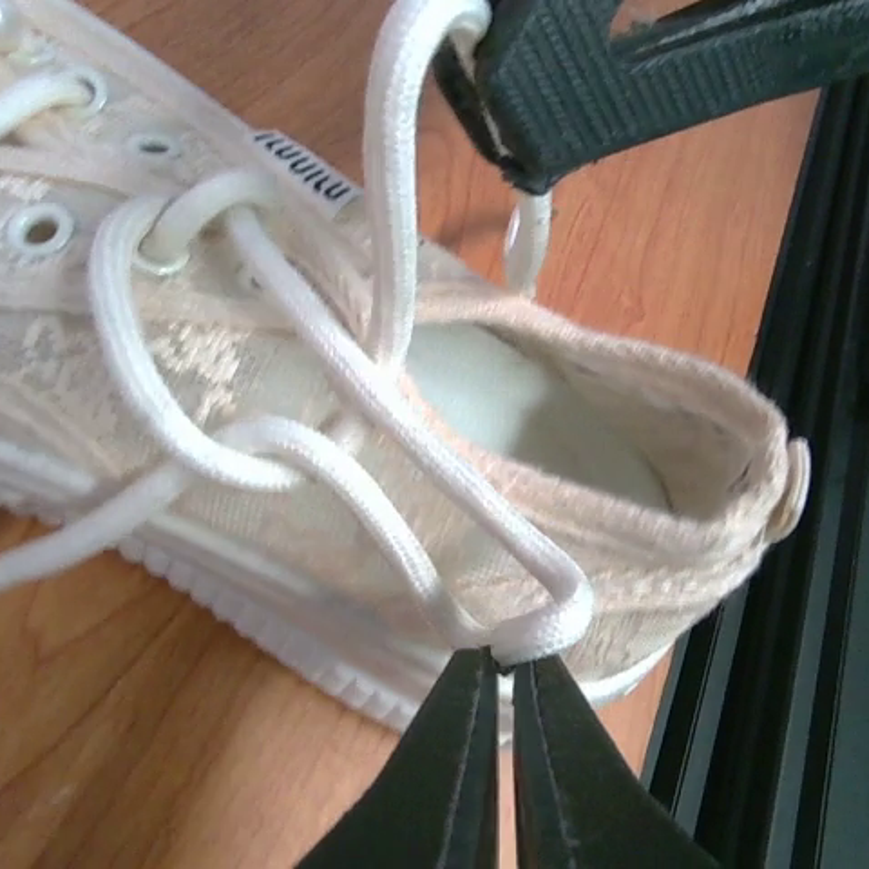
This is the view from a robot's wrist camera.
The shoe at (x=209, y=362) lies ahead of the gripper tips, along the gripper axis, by 2 centimetres.
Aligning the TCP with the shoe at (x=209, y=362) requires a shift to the left.
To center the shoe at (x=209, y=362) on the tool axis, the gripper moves 4 centimetres to the left and 4 centimetres up.
